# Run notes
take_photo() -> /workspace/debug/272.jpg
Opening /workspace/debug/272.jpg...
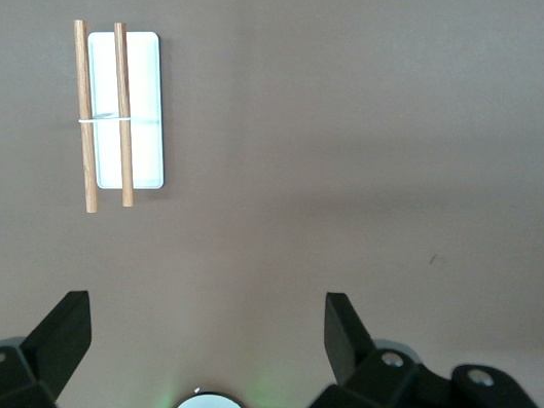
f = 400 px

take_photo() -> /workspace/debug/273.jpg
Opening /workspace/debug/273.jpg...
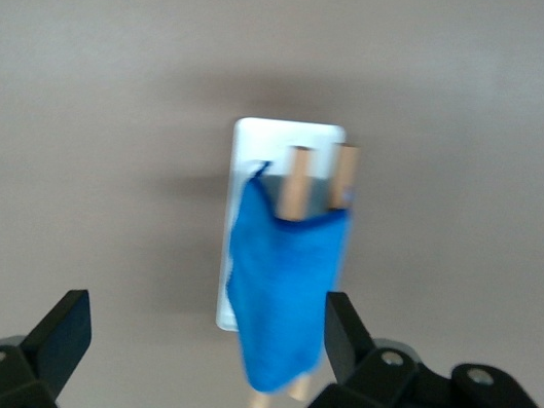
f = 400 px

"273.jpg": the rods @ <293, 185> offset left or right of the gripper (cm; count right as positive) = 5
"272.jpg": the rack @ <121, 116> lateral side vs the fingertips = left
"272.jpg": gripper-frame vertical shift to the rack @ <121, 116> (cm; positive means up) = 9
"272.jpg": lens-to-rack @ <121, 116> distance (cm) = 52
